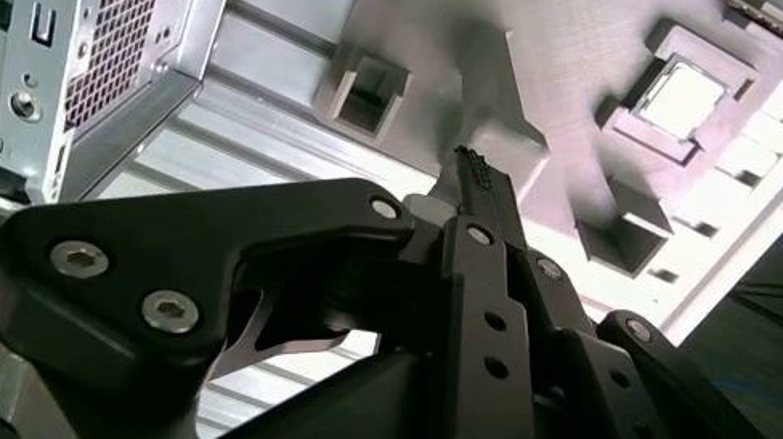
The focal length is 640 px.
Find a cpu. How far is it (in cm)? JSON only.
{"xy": [681, 98], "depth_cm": 33.1}
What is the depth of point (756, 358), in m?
1.554
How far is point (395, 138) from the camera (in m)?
0.365
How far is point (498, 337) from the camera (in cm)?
9.4
